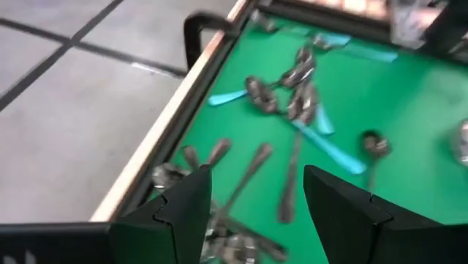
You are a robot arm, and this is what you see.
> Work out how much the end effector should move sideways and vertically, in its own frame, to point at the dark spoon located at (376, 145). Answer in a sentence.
In the tool frame, pointing the fingers straight at the dark spoon located at (376, 145) calls for a shift of 17.9 centimeters to the right and 6.8 centimeters down.
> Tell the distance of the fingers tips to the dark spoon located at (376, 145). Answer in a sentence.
The distance from the fingertips to the dark spoon located at (376, 145) is 27.7 centimeters.
